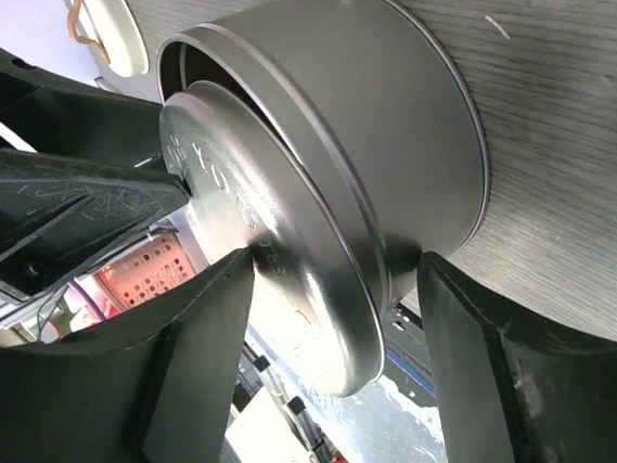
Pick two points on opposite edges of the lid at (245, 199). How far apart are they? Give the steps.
Actual span ≈ 11.4 cm
Opposite edges: (176, 94), (365, 383)
Apparent span = √((365 − 176)² + (383 − 94)²) = 345 px
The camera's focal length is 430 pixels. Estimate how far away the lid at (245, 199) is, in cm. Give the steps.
Depth = focal length × actual span / apparent span = 430 × 11.4 / 345 = 14.2 cm
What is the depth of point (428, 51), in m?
0.139
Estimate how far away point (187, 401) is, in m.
0.088
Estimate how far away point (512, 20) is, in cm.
11.8
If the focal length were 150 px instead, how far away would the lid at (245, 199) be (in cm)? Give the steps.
Depth = focal length × actual span / apparent span = 150 × 11.4 / 345 = 5.0 cm
